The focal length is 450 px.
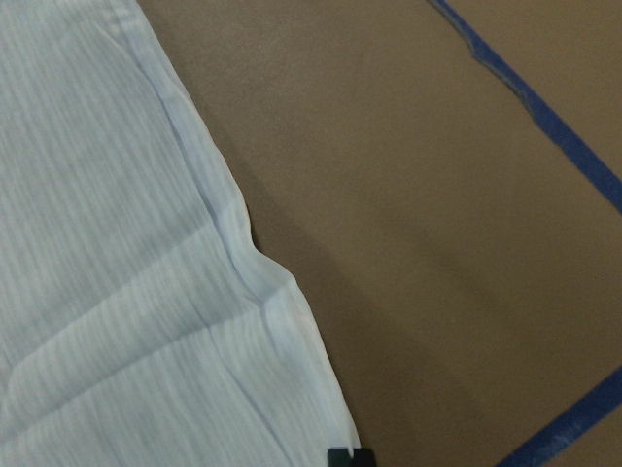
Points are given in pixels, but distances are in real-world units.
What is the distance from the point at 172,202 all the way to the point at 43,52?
10.8 cm

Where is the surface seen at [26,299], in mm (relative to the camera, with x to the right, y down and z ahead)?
(-126, 30, 198)

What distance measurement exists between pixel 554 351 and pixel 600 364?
0.017 metres

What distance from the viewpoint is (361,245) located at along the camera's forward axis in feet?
0.634

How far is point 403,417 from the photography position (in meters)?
0.176

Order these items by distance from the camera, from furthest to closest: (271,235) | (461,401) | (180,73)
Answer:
(180,73) → (271,235) → (461,401)

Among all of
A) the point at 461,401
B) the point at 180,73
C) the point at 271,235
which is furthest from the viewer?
the point at 180,73

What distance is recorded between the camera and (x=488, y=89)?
0.667 ft

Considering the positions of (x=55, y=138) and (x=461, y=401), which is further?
(x=55, y=138)

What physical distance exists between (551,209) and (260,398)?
14.3cm

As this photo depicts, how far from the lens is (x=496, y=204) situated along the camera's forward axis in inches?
7.53

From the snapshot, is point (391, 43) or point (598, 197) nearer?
point (598, 197)

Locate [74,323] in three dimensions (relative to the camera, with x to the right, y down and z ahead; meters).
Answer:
(-0.103, 0.040, 0.195)

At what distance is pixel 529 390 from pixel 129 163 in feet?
0.647

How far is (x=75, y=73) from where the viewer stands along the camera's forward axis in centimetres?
22.2

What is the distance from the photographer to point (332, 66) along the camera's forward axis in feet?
0.700

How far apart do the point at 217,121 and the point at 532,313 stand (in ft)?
0.530

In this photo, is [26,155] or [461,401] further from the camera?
[26,155]

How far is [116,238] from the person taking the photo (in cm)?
20.4

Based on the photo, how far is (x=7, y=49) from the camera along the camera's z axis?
0.229 metres

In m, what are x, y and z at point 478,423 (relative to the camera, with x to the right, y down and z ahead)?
(0.064, 0.074, 0.173)

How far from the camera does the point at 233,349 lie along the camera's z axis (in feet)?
0.614

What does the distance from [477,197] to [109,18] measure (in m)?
0.200
